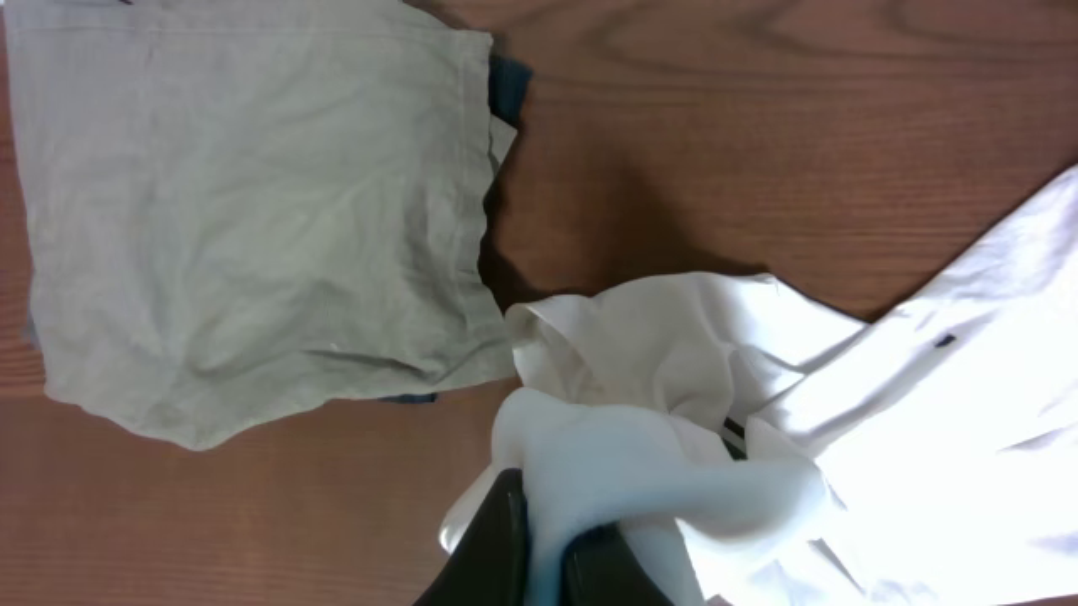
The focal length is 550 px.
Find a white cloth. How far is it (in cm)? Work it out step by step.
Pixel: (260, 137)
Endpoints: (29, 225), (484, 222)
Size in pixels = sqrt((484 - 29)^2 + (225 - 222)^2) = 455 px
Actual size: about 27.0 cm
Depth = focal length * actual size / size in pixels = 550 * 27.0 / 455 = 32.6 cm
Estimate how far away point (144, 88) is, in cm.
31.7
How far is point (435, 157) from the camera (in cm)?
31.1
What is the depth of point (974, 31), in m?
0.36
